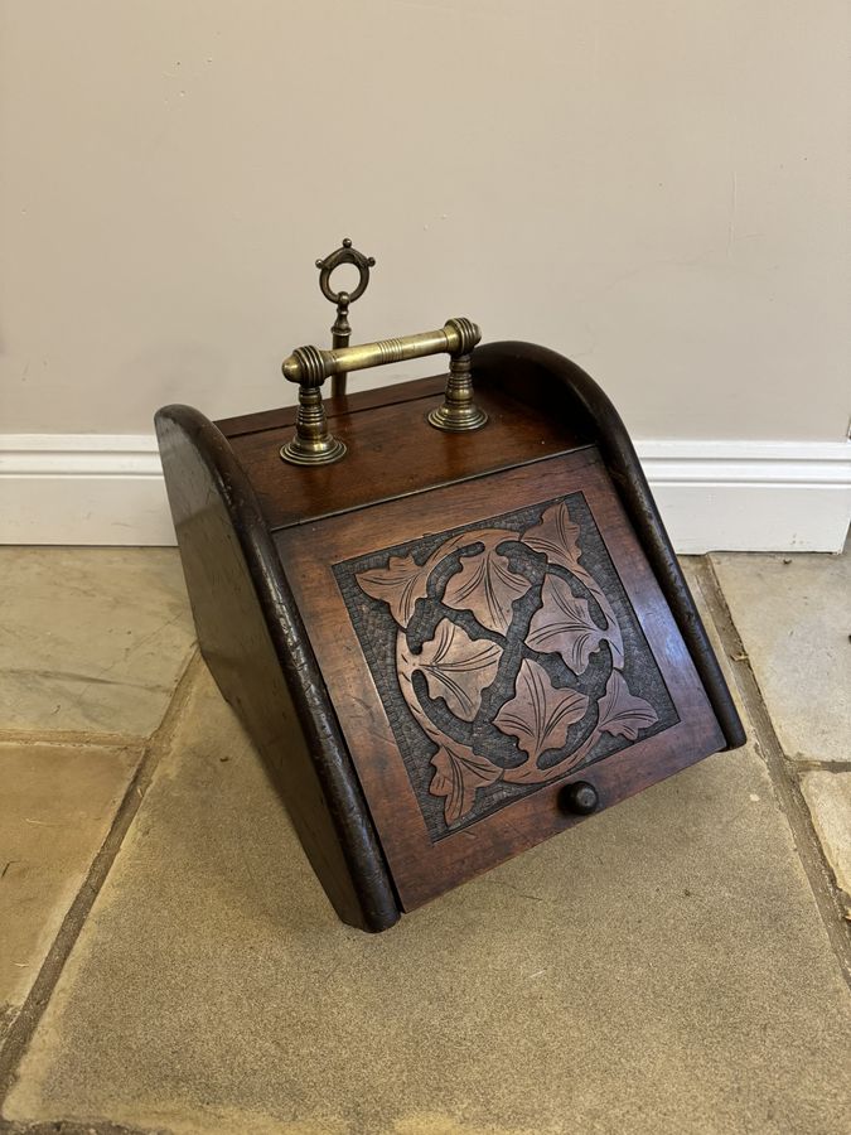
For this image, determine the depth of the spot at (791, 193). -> 1054 mm
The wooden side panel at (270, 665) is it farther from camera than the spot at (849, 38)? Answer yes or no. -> no
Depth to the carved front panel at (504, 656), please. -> 809 mm
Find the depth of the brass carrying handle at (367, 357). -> 832 mm
